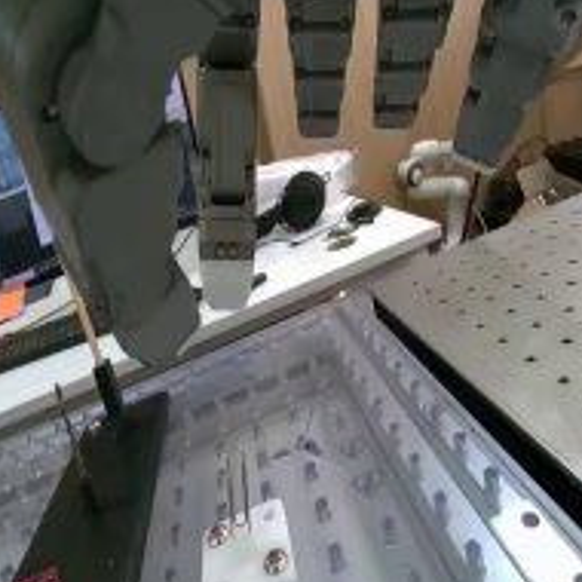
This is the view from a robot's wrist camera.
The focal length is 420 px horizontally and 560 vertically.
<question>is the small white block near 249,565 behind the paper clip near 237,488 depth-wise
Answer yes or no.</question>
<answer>no</answer>
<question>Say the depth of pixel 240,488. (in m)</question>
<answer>about 0.231 m</answer>
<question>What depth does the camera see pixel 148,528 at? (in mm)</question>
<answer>about 227 mm</answer>
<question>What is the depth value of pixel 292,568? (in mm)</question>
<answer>about 175 mm</answer>
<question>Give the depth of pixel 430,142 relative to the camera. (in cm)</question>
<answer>about 250.3 cm</answer>
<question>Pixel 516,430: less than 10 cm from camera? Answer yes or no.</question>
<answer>no</answer>
